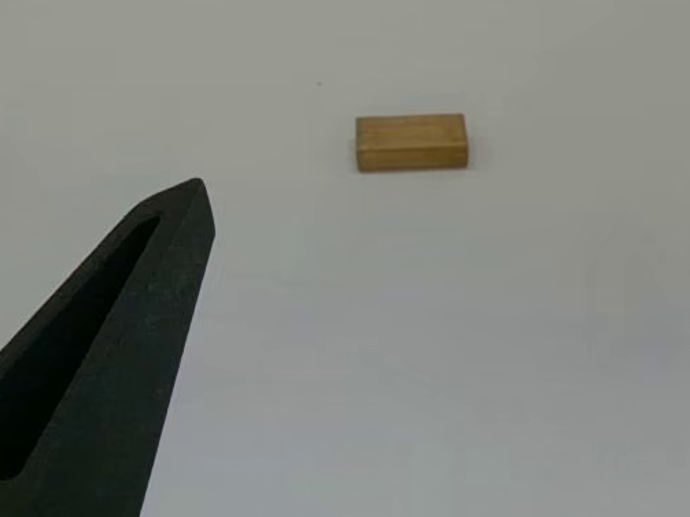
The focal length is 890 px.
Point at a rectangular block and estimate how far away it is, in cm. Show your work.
Position in the image: (412, 141)
Edge pixels: (354, 145), (468, 141)
Size in the image = sqrt((468 - 354)**2 + (145 - 141)**2) = 114 px
Real size ~ 5.8 cm
Distance from the camera = focal length * real size / size in the image = 890 * 5.8 / 114 = 45.3 cm
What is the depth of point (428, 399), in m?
0.353
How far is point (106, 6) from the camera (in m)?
0.570
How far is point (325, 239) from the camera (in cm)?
41.8
